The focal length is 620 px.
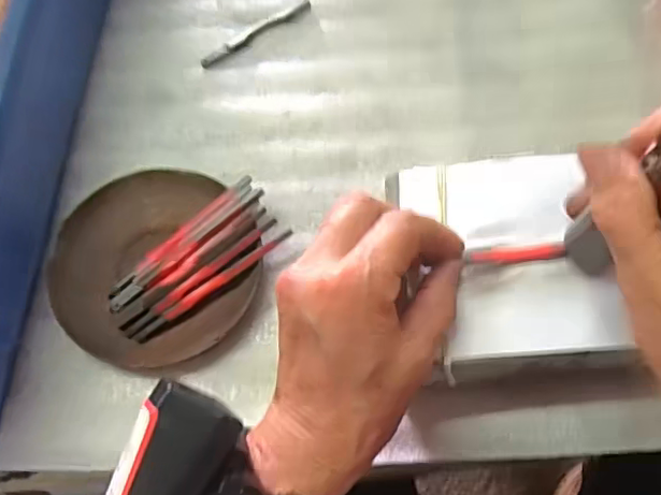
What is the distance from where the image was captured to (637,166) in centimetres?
21.1

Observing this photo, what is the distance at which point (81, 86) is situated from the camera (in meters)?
0.417

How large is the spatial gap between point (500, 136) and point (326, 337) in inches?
7.88

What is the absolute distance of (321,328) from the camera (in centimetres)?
23.0

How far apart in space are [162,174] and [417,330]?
7.83 inches

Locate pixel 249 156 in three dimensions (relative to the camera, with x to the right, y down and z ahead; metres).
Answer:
(-0.047, -0.053, 0.396)

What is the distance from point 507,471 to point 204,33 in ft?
2.171

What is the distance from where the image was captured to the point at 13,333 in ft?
1.180

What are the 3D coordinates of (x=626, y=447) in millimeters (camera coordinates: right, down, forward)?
(150, 101, 291)

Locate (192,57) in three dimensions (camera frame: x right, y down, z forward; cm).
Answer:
(-8.5, -11.8, 42.9)

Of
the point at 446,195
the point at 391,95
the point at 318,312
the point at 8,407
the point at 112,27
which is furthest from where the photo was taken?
the point at 112,27

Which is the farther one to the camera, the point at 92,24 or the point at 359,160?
the point at 92,24

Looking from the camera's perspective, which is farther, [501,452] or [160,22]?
[160,22]

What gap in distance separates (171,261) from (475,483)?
62.6cm

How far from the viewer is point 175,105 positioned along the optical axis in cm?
41.5

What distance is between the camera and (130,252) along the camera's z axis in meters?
0.377

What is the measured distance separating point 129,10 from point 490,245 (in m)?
0.300

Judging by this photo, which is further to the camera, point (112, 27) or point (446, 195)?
point (112, 27)

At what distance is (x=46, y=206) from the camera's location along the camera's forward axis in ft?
1.273

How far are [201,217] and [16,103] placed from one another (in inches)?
4.16

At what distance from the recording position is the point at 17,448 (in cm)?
33.9

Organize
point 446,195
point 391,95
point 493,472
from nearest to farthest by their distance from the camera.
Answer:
point 446,195 → point 391,95 → point 493,472

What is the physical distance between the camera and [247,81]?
1.376 ft
